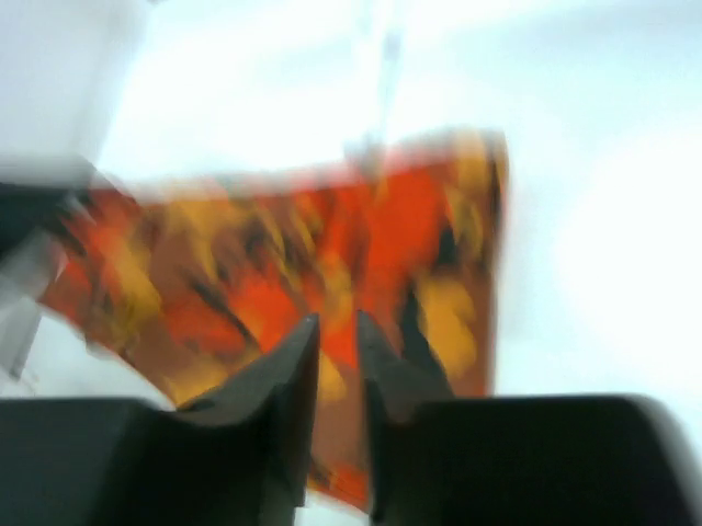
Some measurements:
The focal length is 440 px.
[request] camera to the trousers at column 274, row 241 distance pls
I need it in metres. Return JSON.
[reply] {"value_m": 0.402}
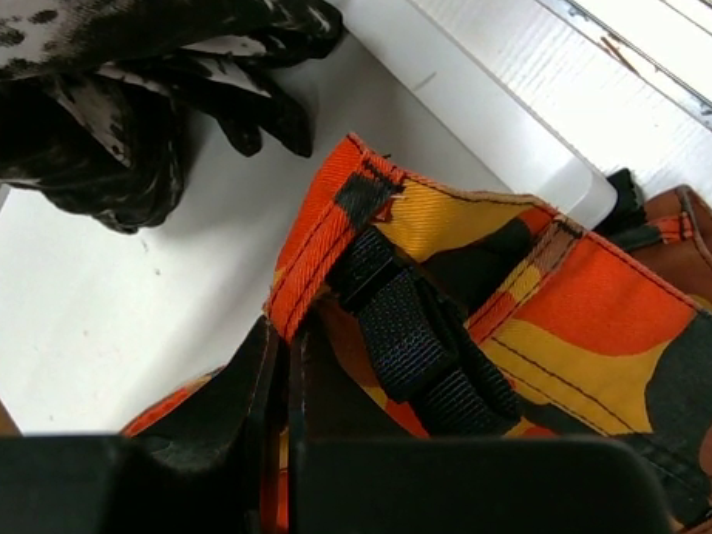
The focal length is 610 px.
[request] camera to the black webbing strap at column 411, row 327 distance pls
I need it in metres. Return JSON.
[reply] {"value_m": 0.120}
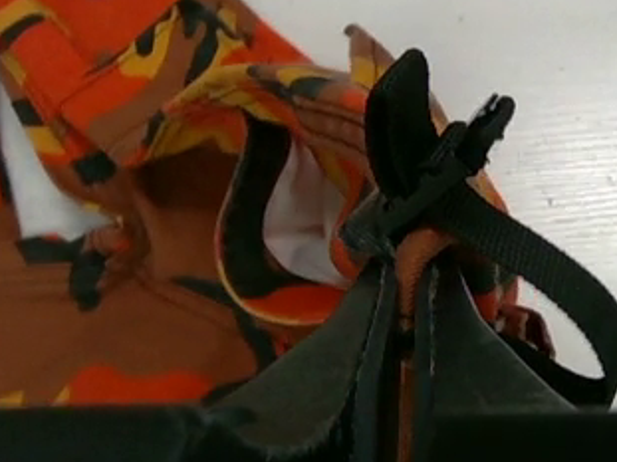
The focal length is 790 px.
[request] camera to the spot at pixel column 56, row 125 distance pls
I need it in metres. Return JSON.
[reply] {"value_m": 0.438}
